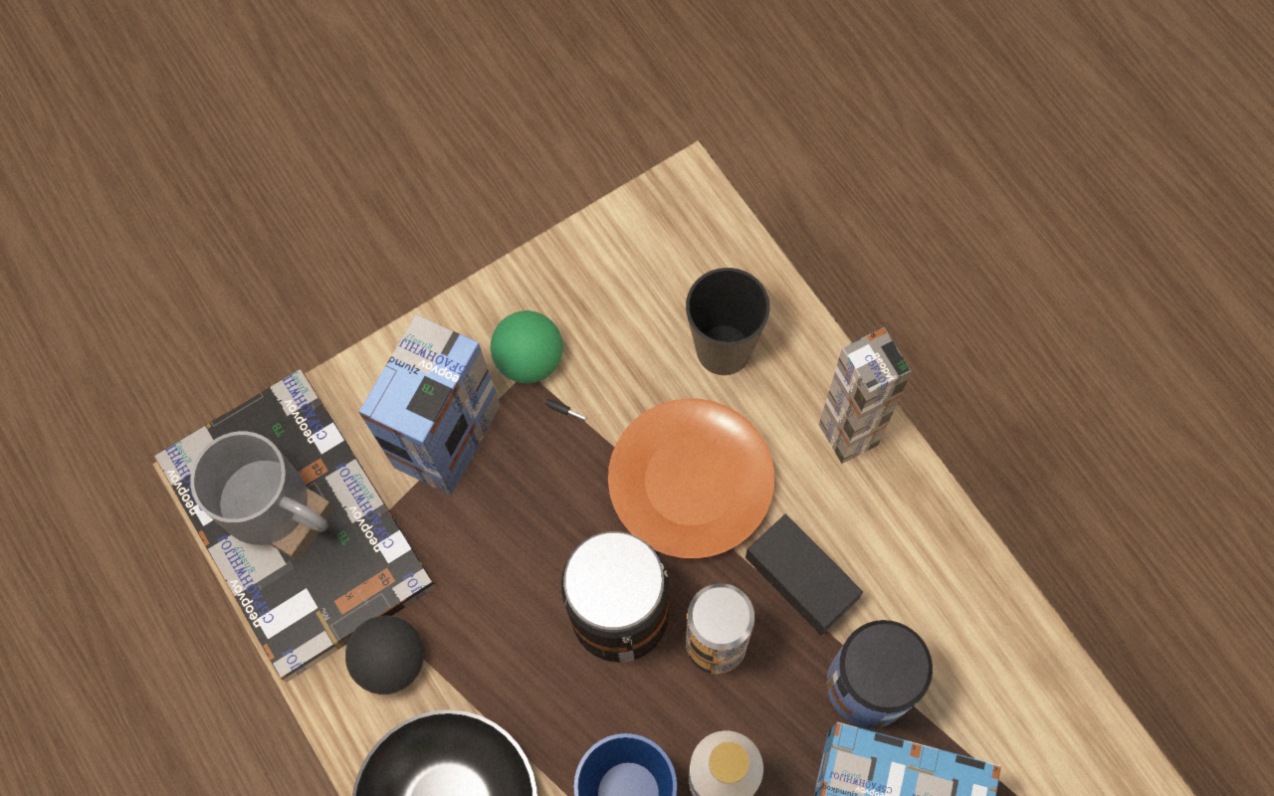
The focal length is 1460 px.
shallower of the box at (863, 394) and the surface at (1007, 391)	The box at (863, 394)
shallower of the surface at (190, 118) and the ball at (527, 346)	The ball at (527, 346)
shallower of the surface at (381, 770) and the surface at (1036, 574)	The surface at (381, 770)
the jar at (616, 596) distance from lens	1.1 m
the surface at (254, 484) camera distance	1.3 m
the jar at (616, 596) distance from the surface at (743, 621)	0.1 m
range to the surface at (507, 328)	1.3 m
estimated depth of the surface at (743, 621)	1.1 m
